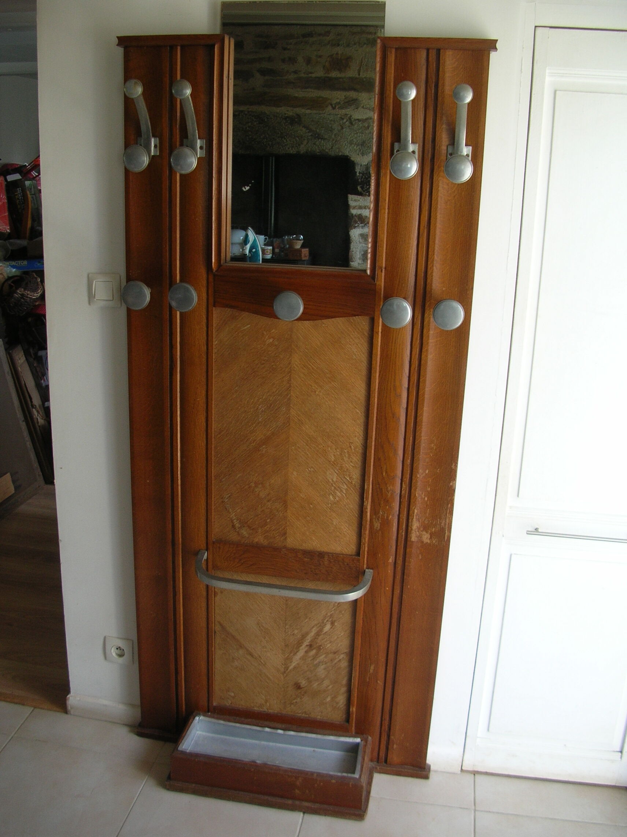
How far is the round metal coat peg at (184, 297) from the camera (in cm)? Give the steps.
Edges: (182, 282), (182, 312)
Physical size ≈ 7.1 cm
Size in the image = 312 − 282 = 30 px
Focal length ≈ 850 px
Depth = focal length × physical size ÷ size in the image = 850 × 7.1 ÷ 30 = 201.2 cm
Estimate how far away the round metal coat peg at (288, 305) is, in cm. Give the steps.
Edges: (273, 305), (303, 305)
Physical size ≈ 7.2 cm
Size in the image = 303 − 273 = 30 px
Depth = focal length × physical size ÷ size in the image = 850 × 7.2 ÷ 30 = 204.0 cm
